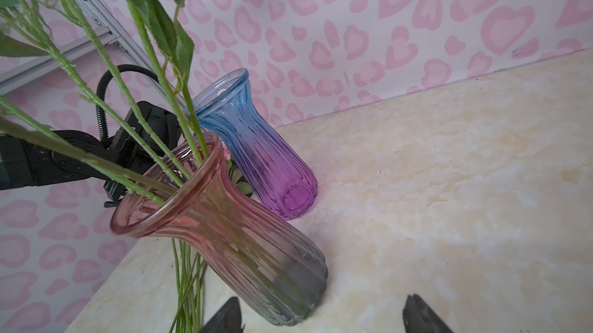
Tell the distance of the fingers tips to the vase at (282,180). 28.5 cm.
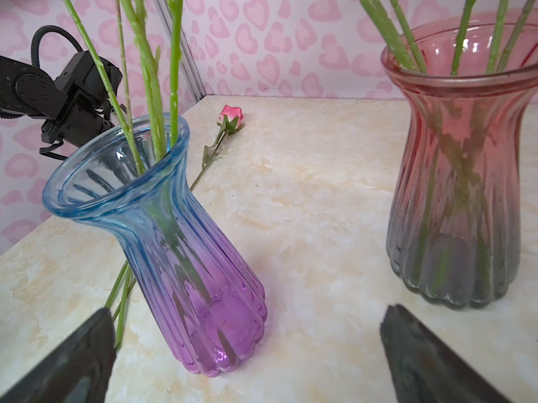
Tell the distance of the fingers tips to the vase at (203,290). 14.4 cm.
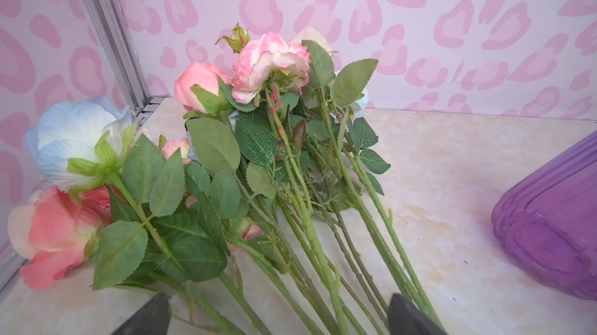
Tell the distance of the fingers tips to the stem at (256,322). 8.4 cm.
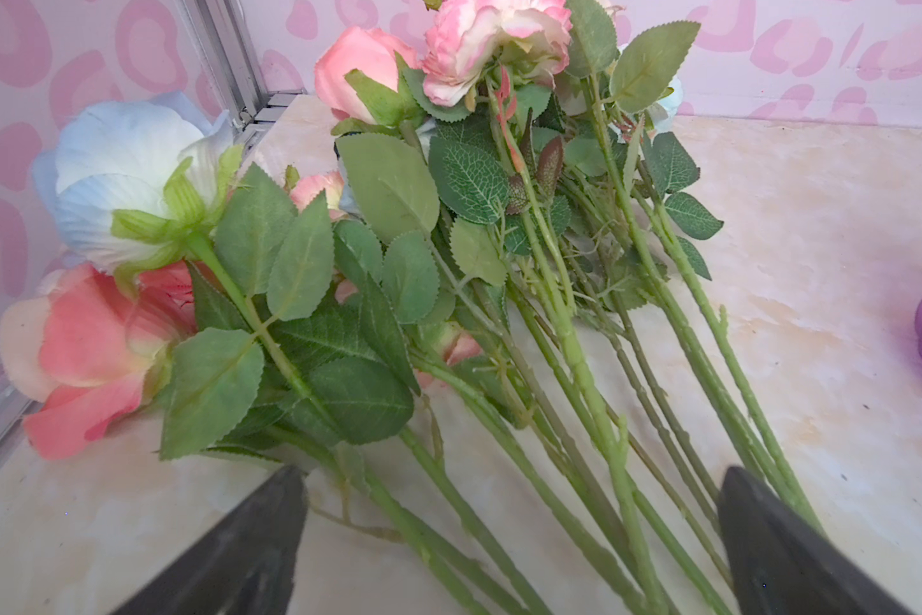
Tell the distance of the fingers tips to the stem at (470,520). 8.4 cm.
